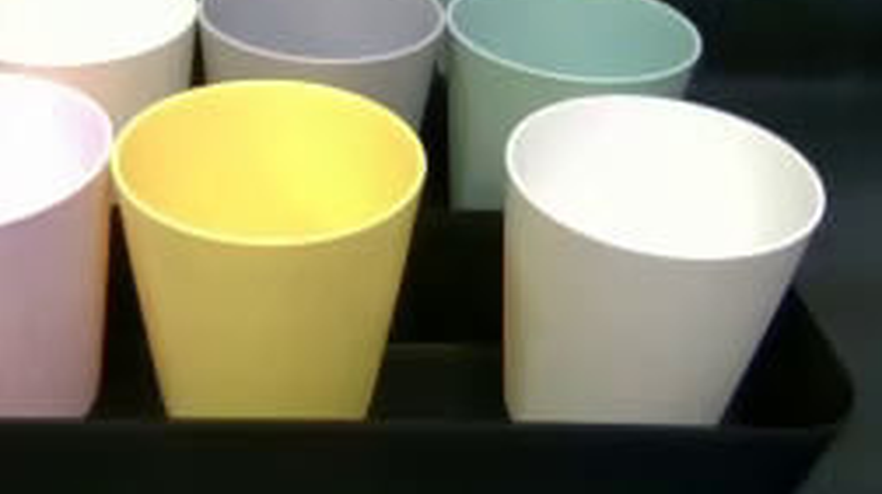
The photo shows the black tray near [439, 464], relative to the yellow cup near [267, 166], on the right.
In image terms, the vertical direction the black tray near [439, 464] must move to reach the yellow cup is up.
